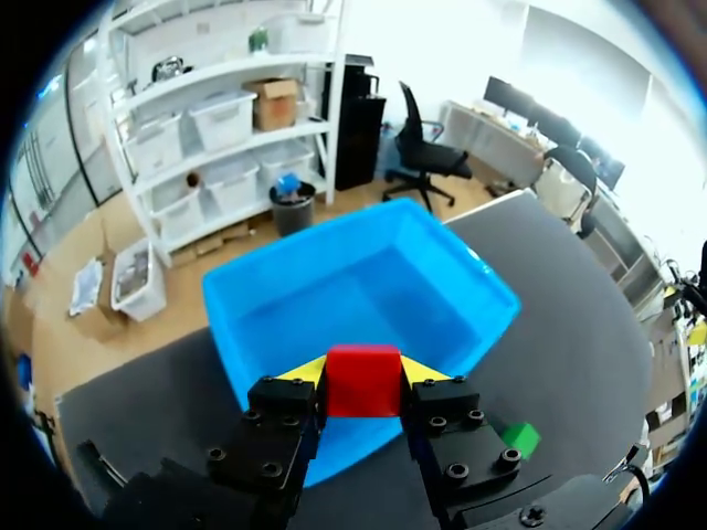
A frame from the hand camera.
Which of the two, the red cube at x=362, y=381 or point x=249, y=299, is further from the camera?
point x=249, y=299
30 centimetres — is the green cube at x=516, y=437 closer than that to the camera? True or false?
true
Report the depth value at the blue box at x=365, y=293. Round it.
25 centimetres
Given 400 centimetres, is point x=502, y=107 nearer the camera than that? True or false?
true
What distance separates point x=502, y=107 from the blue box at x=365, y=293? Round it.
305 centimetres
